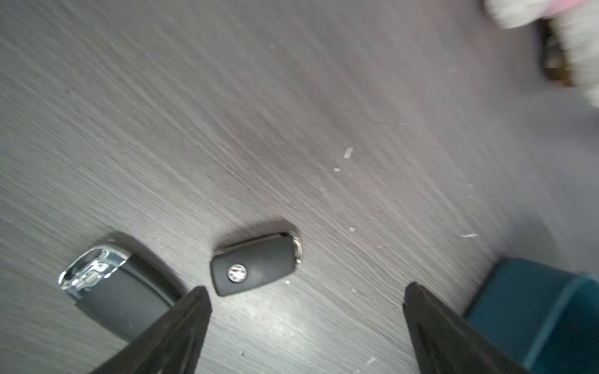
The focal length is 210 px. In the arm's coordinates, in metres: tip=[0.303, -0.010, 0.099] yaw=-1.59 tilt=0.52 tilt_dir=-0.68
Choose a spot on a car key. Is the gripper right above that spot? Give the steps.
Car key: at (255, 264)
Going straight down, the gripper lands at: (273, 245)
Offset right in the image ≈ -0.014 m
Offset up in the image ≈ -0.011 m
Image right, in the arm's axes = (cos(yaw), sin(yaw)) = (cos(-1.59), sin(-1.59)) = (-0.019, -1.000)
Image up, in the arm's axes = (-sin(yaw), cos(yaw)) = (1.000, -0.019)
Move = offset right * image right + offset up * image up = -0.014 * (-0.019, -1.000) + (-0.011) * (1.000, -0.019) = (-0.011, 0.014) m
Target = tip + move = (0.303, -0.010) + (-0.011, 0.014) = (0.292, 0.004) m
Length of the move = sqrt((-0.011)^2 + 0.014^2) = 0.018 m
Lined up (within 0.02 m)? 0.018 < 0.02, so yes
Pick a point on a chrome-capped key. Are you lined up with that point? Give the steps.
Chrome-capped key: at (107, 281)
Going straight down, the gripper lands at: (273, 245)
Offset right in the image ≈ -0.106 m
Offset up in the image ≈ -0.011 m
Image right, in the arm's axes = (cos(yaw), sin(yaw)) = (cos(-1.59), sin(-1.59)) = (-0.019, -1.000)
Image up, in the arm's axes = (-sin(yaw), cos(yaw)) = (1.000, -0.019)
Move = offset right * image right + offset up * image up = -0.106 * (-0.019, -1.000) + (-0.011) * (1.000, -0.019) = (-0.009, 0.106) m
Target = tip + move = (0.303, -0.010) + (-0.009, 0.106) = (0.294, 0.096) m
Length of the move = sqrt((-0.009)^2 + 0.106^2) = 0.106 m
Lined up (within 0.02 m)? 0.106 >= 0.02, so no
